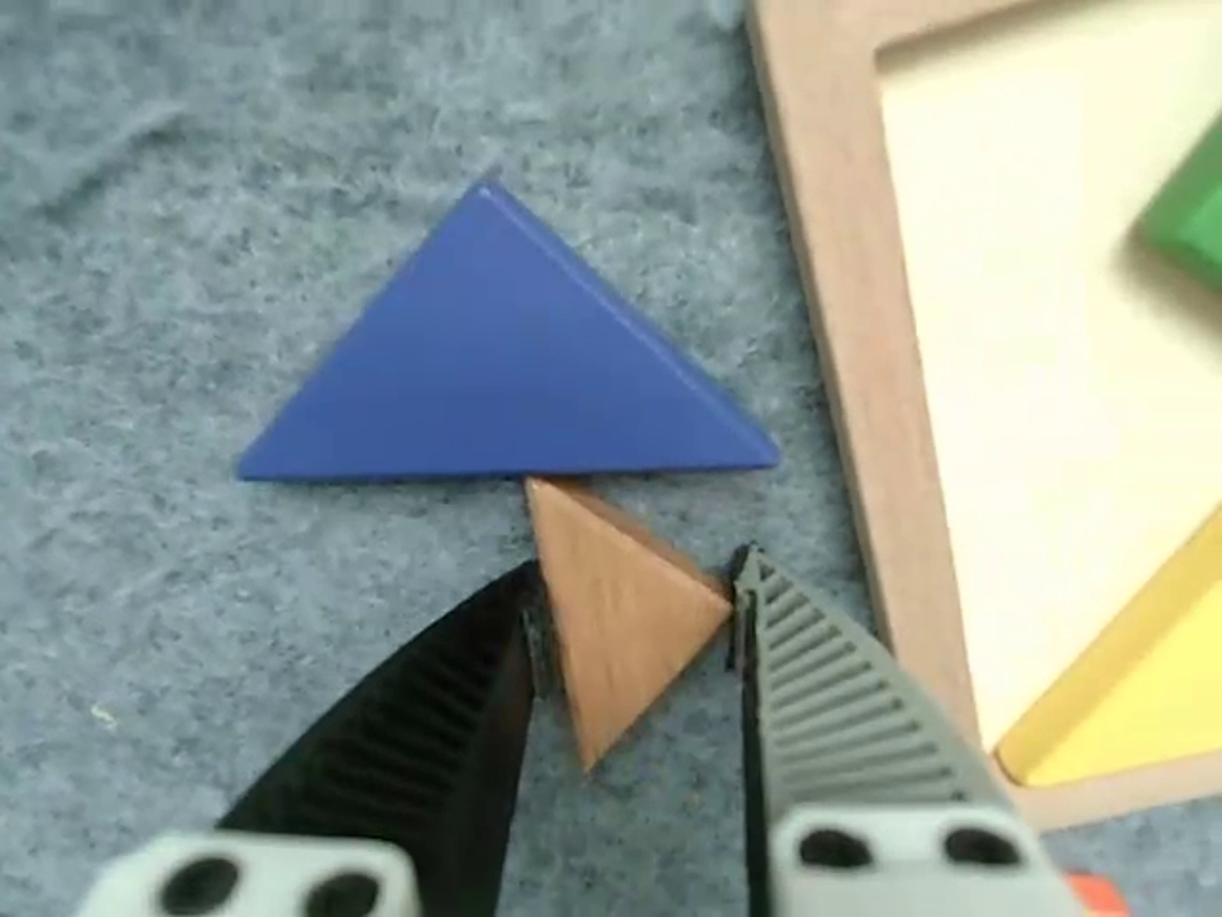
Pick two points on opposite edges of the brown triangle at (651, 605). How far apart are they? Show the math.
Physical size ~ 2.3 cm
Opposite edges: (552, 625), (726, 591)
Apparent size = sqrt((726 - 552)**2 + (625 - 591)**2) = 177 px
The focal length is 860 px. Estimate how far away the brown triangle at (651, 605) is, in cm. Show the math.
Distance = focal length * physical size / apparent size = 860 * 2.3 / 177 = 11.2 cm
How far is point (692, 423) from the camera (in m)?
0.100
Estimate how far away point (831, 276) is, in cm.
9.4
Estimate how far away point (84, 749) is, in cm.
13.5
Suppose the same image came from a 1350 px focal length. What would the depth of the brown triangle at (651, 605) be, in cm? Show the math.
Distance = focal length * physical size / apparent size = 1350 * 2.3 / 177 = 17.5 cm
